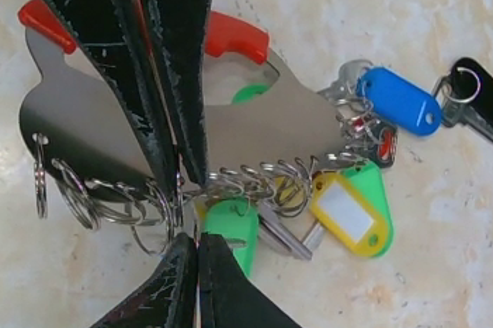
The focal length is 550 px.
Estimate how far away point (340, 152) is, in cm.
21.6
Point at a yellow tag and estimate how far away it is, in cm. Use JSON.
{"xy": [339, 208], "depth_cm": 25.6}
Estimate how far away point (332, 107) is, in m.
0.229
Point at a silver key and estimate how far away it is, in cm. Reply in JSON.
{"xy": [458, 114], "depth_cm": 28.2}
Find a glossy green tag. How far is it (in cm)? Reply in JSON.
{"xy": [364, 177], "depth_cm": 25.9}
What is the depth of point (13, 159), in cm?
21.8
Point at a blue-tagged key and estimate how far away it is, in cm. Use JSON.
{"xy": [408, 107], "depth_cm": 25.8}
